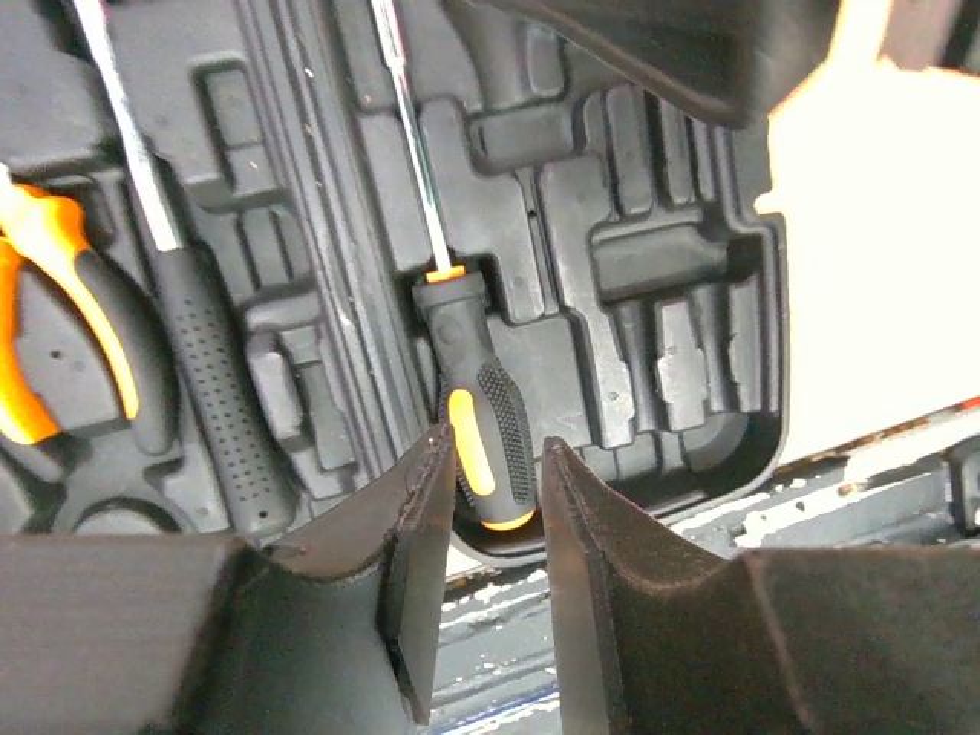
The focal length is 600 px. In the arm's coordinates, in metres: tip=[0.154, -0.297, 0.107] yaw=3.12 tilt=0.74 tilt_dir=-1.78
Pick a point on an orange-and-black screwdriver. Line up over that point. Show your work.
Orange-and-black screwdriver: pixel (487, 444)
Going straight down, the gripper lands at: (470, 400)
Gap right in the picture ≈ 0.006 m
Gap up in the picture ≈ -0.017 m
Picture right, in the arm's axes = (cos(yaw), sin(yaw)) = (cos(3.12), sin(3.12)) = (-1.000, 0.022)
Picture up, in the arm's axes = (-sin(yaw), cos(yaw)) = (-0.022, -1.000)
Move = gap right * picture right + gap up * picture up = 0.006 * (-1.000, 0.022) + (-0.017) * (-0.022, -1.000) = (-0.006, 0.017) m
Goal = tip + move = (0.154, -0.297) + (-0.006, 0.017) = (0.148, -0.280) m
Length of the move = sqrt((-0.006)^2 + 0.017^2) = 0.018 m
Lined up before the move (within 0.02 m)? 0.018 < 0.02, so yes
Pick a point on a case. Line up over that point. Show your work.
Case: pixel (674, 307)
Going straight down, the gripper lands at: (470, 400)
Gap right in the picture ≈ 0.076 m
Gap up in the picture ≈ 0.033 m
Picture right, in the arm's axes = (cos(yaw), sin(yaw)) = (cos(3.12), sin(3.12)) = (-1.000, 0.022)
Picture up, in the arm's axes = (-sin(yaw), cos(yaw)) = (-0.022, -1.000)
Move = gap right * picture right + gap up * picture up = 0.076 * (-1.000, 0.022) + 0.033 * (-0.022, -1.000) = (-0.077, -0.031) m
Goal = tip + move = (0.154, -0.297) + (-0.077, -0.031) = (0.077, -0.328) m
Length of the move = sqrt((-0.077)^2 + (-0.031)^2) = 0.083 m
Lined up before the move (within 0.02 m)? 0.083 >= 0.02, so no
